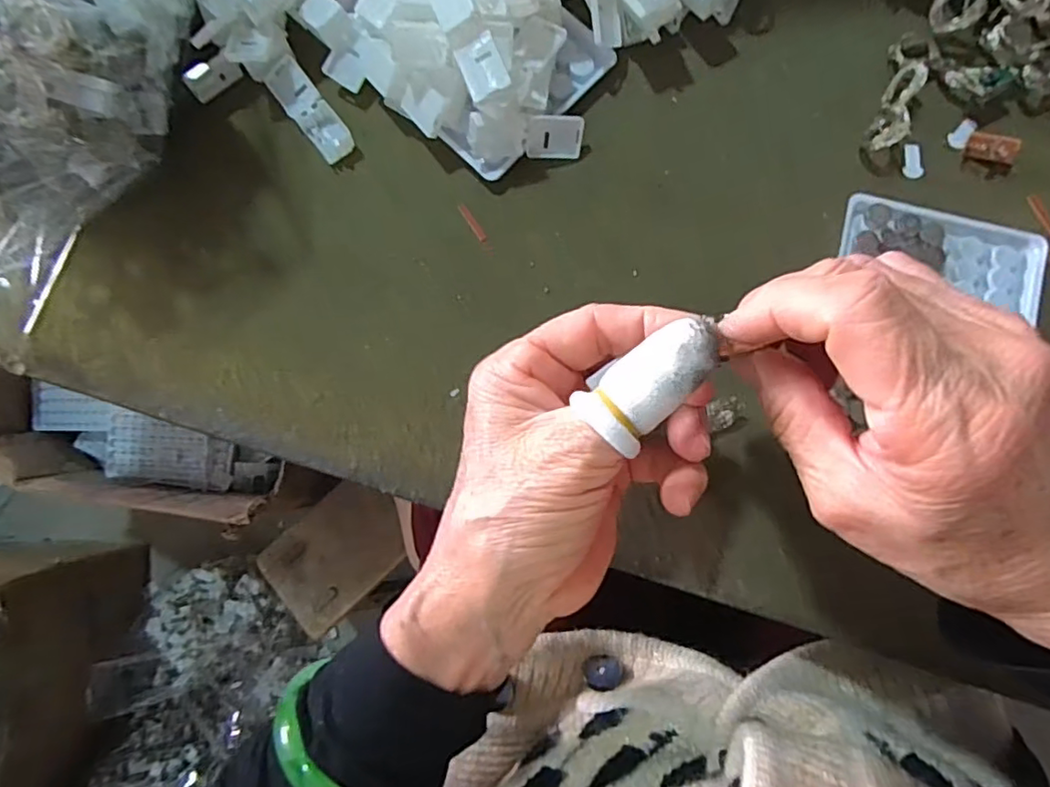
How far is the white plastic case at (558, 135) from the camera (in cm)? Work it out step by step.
Endpoints: (525, 137), (583, 137)
Physical span ≈ 2.9 cm
Apparent span = 583 - 525 = 58 px
Focal length ≈ 590 px
Depth = focal length · physical span / apparent span = 590 · 2.9 / 58 = 29.5 cm
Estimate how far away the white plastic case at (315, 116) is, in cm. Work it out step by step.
Endpoints: (275, 66), (346, 158)
Physical span ≈ 5.9 cm
Apparent span = √((346 - 275)² + (158 - 66)²) = 116 px
Depth = focal length · physical span / apparent span = 590 · 5.9 / 116 = 30.0 cm
